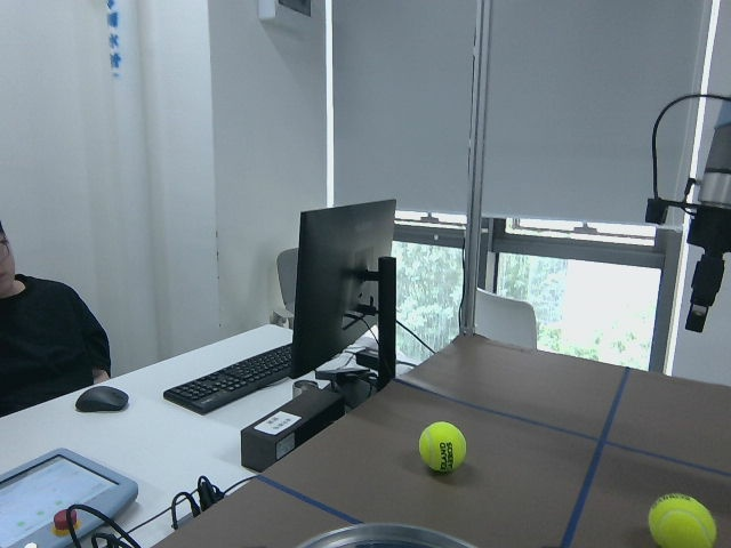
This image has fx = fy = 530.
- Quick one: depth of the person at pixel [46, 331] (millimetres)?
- ~1375 millimetres.
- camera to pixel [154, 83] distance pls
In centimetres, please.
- ~232.2 centimetres.
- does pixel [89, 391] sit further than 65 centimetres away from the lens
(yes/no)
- Yes.
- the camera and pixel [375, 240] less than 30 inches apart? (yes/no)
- No.
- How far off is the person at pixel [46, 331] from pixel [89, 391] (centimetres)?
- ~32.4 centimetres.
